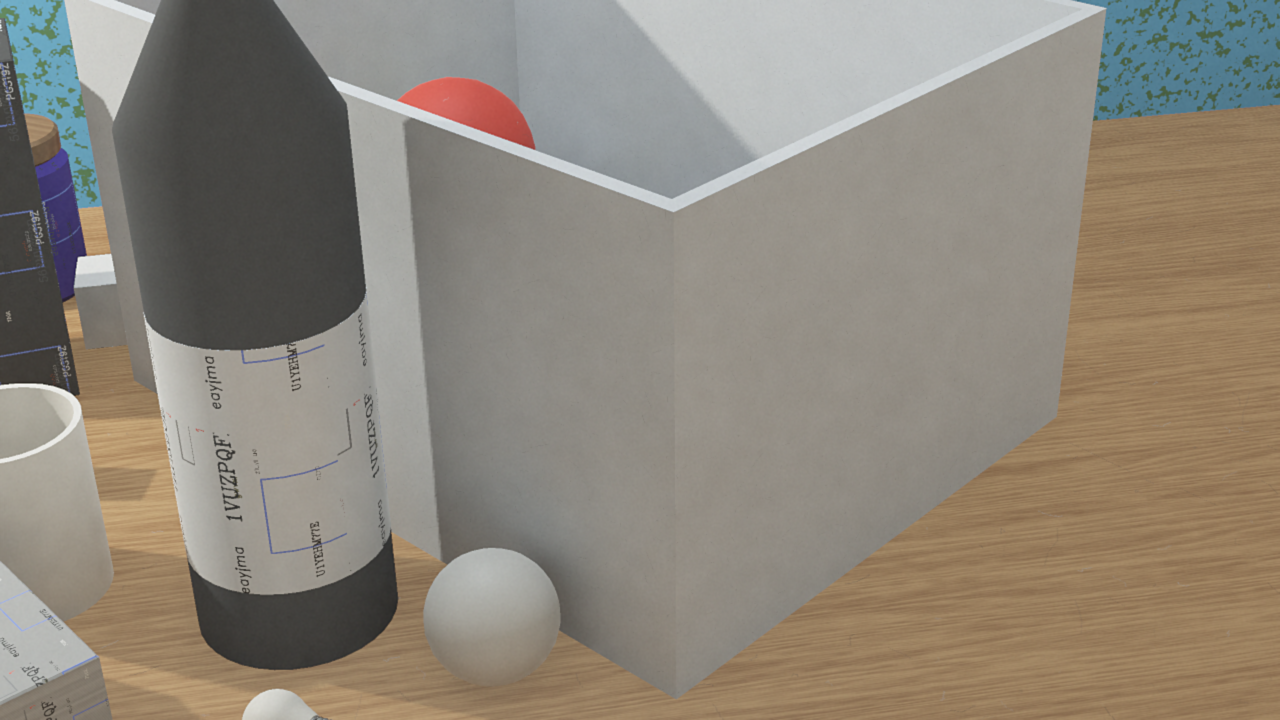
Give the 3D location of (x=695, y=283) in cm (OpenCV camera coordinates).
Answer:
(2.0, -2.8, 62.4)

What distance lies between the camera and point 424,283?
0.721 metres

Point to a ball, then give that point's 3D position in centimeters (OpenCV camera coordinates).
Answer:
(491, 617), at (-5.9, 10.3, 68.5)

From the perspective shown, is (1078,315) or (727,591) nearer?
(727,591)

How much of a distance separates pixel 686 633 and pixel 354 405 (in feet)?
0.535

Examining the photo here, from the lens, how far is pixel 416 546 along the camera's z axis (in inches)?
31.73

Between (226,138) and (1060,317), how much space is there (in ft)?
1.446

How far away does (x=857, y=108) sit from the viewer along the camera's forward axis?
2.966ft

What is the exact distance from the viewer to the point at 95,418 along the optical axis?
0.912 metres

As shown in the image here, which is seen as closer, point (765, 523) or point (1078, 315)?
point (765, 523)

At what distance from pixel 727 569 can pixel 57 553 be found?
0.291 m

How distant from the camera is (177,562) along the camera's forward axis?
0.798m

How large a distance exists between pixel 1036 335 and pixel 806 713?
0.252m

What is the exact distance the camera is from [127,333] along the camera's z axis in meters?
0.931

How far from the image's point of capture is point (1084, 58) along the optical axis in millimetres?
792

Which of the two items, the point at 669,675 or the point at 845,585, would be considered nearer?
the point at 669,675

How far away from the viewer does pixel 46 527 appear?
736 millimetres

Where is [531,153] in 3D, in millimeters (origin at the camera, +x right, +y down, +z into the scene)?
(-41, -78, 650)
